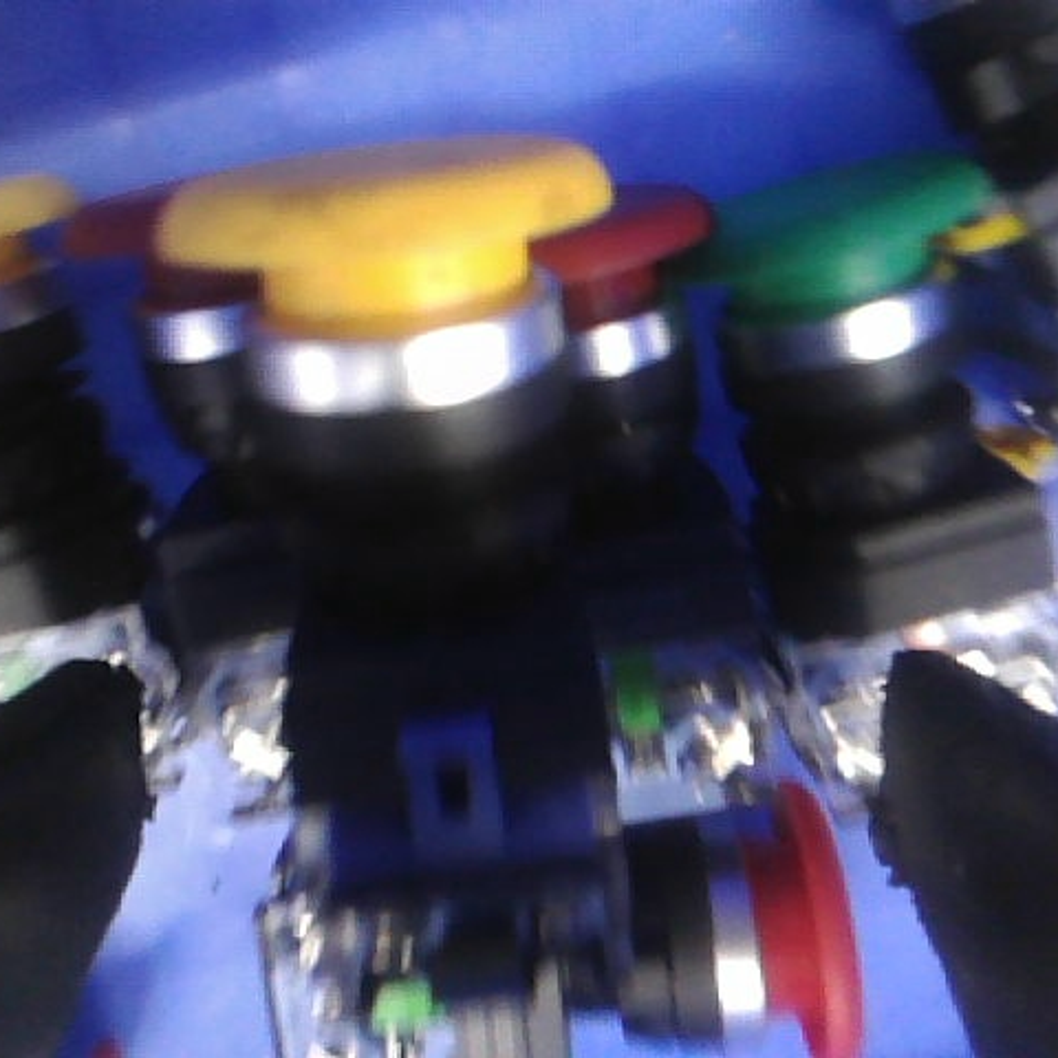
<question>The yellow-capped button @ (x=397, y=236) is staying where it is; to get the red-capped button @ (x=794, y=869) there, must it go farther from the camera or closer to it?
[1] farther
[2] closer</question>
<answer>2</answer>
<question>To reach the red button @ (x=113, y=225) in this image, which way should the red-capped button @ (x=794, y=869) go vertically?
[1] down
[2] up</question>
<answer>2</answer>
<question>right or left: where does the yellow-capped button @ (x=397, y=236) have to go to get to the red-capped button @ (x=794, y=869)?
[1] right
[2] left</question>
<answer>1</answer>
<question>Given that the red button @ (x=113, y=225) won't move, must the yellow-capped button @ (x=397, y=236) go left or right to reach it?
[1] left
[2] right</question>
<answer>1</answer>
